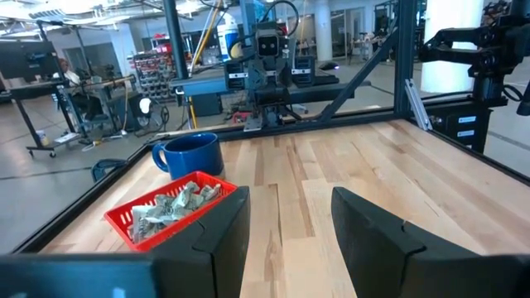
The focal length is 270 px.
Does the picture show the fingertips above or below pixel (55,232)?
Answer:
above
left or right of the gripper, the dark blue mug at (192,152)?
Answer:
left
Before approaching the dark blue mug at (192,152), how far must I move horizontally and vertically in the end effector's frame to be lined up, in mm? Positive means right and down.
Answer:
[-133, 95]
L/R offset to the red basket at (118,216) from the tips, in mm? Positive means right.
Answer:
-210
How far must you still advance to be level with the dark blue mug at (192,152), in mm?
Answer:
312
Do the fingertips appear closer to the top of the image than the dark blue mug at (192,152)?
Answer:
no
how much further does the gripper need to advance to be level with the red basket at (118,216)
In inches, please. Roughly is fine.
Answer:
8
